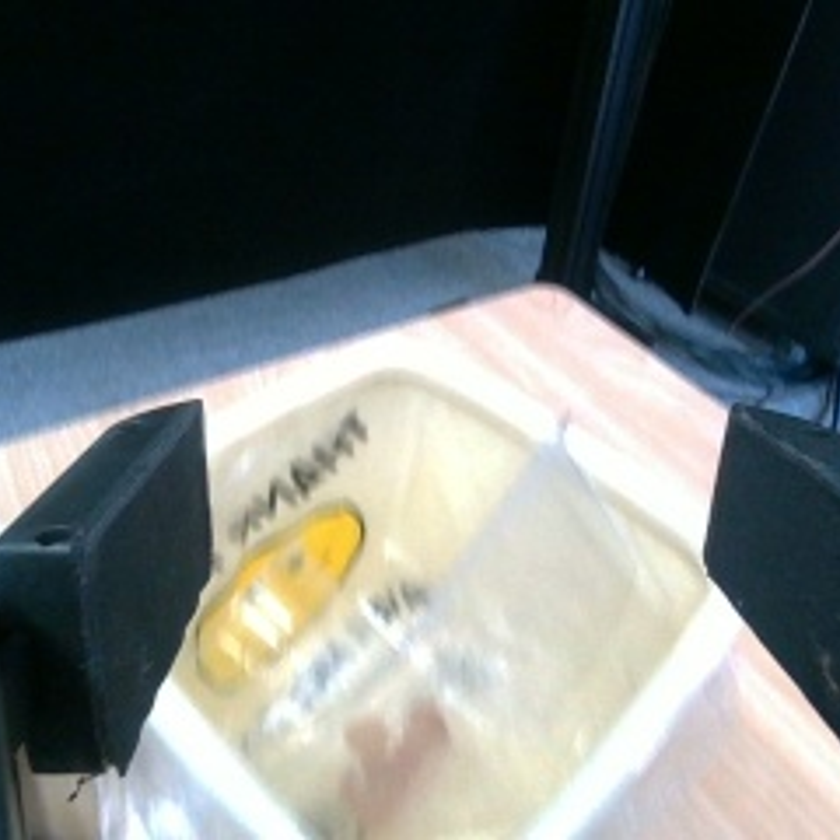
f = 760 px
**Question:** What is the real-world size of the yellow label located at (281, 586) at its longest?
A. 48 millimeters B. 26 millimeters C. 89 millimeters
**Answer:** C

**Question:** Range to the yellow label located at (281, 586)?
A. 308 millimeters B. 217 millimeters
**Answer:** A

